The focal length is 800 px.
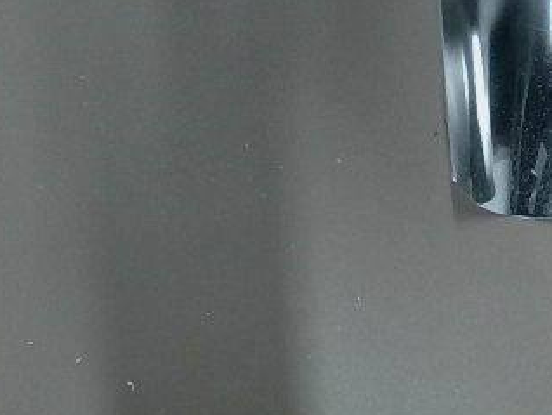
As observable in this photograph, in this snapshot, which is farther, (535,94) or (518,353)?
(518,353)

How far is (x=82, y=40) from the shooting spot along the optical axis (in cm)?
38.3

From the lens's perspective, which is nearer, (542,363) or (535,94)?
(535,94)

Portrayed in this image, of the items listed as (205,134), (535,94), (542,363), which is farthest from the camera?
(205,134)

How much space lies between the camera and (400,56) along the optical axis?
0.358 metres

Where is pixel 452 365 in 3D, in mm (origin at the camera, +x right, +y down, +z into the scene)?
(79, 72, 356)

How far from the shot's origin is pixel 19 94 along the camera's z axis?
388mm

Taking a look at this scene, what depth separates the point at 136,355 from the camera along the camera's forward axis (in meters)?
0.381

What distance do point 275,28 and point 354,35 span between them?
37mm

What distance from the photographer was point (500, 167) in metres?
0.335

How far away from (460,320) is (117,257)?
161mm

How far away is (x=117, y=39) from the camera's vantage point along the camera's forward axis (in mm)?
380

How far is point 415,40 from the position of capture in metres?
0.357

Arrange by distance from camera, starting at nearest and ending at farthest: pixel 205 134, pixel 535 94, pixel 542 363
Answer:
pixel 535 94 < pixel 542 363 < pixel 205 134

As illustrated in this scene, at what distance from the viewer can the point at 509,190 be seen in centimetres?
33.7

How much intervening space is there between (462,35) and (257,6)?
0.319 ft

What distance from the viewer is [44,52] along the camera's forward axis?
0.386 meters

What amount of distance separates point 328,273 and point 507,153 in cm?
9.7

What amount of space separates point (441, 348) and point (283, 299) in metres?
0.075

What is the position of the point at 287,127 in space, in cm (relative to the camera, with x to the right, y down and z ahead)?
(0.5, -3.6, 36.7)

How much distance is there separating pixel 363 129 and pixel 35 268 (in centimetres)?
16.6

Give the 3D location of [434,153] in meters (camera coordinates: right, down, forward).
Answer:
(0.071, -0.024, 0.356)
